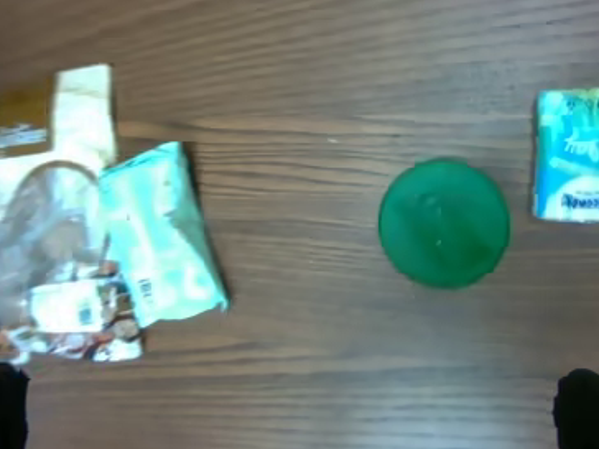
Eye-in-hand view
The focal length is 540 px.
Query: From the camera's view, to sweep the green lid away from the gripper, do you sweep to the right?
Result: yes
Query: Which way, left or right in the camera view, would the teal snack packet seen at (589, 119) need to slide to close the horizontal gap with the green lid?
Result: left
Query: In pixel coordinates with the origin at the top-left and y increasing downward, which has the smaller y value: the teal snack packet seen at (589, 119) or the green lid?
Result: the teal snack packet
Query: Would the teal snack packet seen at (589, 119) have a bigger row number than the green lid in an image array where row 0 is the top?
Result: no
